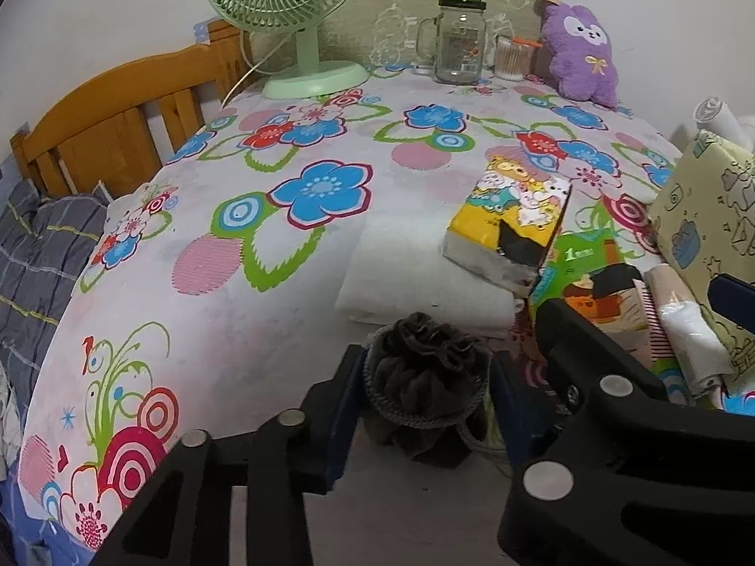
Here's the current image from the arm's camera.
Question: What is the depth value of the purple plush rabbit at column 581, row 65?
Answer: 44.2cm

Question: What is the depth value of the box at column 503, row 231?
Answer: 15.4cm

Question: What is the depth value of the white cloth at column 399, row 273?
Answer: 16.5cm

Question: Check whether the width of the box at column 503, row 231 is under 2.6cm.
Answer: No

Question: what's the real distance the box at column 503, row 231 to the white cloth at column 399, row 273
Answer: 5.4cm

